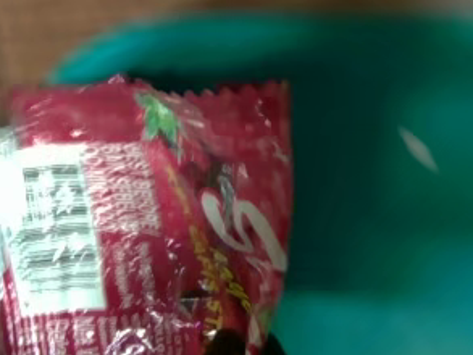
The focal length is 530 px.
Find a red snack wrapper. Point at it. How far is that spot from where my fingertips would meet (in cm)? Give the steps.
Where the fingertips would meet: pixel (241, 354), depth ≈ 9.5 cm
Red snack wrapper: pixel (146, 241), depth ≈ 9.1 cm
Forward = object depth - fingertip depth = 9.1 - 9.5 = -0.4 cm
Right of the fingertips ≈ -1.7 cm
Down from the fingertips ≈ -2.1 cm
Straight-line distance = √(forward² + right² + down²) = √((-0.4)² + (-1.7)² + (-2.1)²) = 2.7 cm
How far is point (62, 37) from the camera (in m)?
0.12
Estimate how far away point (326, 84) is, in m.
0.10
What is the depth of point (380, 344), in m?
0.11
